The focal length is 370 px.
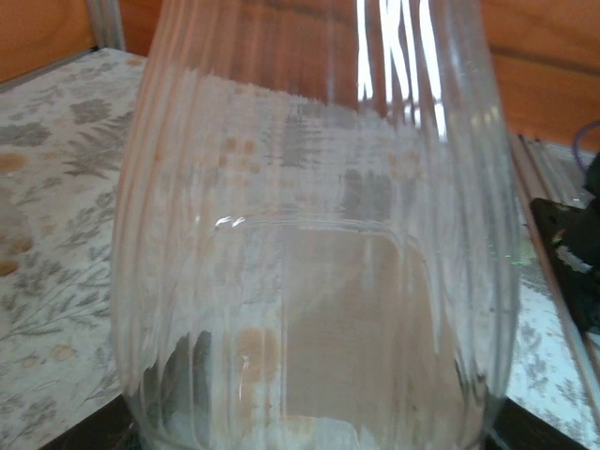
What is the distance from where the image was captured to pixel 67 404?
227 mm

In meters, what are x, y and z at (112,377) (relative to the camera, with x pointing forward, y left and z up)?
(0.243, 0.126, -0.103)

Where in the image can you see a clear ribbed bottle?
[319,233]

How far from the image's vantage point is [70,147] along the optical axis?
420mm

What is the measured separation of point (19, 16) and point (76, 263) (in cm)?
47.1

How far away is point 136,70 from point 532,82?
2.111 ft

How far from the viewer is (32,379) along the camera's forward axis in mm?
234

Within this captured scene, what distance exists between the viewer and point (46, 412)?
0.222 metres

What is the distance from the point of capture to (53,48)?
0.604 metres

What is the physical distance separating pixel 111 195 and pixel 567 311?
1.529 ft

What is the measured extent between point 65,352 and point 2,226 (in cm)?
15.1

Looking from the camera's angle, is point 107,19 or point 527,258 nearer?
point 527,258

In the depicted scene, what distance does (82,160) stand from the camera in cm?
40.6

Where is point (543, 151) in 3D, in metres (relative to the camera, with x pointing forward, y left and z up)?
(0.599, -0.402, 0.121)

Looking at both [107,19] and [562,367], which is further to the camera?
[107,19]

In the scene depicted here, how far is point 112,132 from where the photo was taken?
45.6 cm

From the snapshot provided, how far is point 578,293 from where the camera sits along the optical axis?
0.357m

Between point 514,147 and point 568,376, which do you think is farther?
point 514,147
